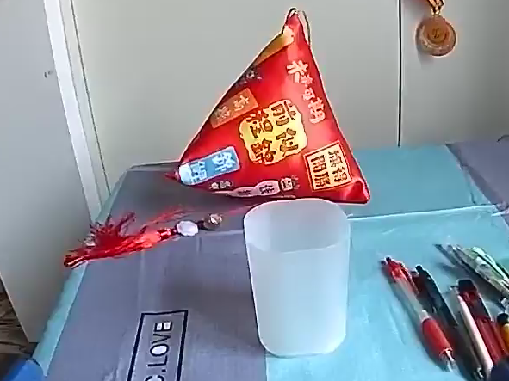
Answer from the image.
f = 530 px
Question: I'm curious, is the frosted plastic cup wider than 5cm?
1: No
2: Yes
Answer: 2: Yes

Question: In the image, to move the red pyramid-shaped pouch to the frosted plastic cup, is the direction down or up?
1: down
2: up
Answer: 1: down

